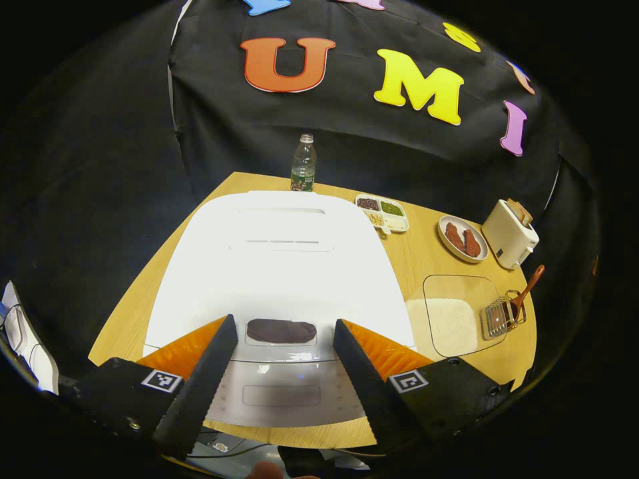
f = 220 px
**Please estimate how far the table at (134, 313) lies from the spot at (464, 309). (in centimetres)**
63.5 centimetres.

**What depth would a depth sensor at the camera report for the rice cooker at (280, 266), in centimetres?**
20.6 centimetres.

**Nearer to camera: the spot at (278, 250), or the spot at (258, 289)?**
The spot at (258, 289).

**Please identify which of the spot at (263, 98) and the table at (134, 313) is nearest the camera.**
The table at (134, 313).

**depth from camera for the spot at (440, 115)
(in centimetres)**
53.1 centimetres.

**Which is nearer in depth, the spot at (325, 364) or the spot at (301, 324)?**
The spot at (325, 364).

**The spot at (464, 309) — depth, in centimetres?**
34.5 centimetres.

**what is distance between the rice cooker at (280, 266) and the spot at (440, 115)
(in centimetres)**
78.1 centimetres.

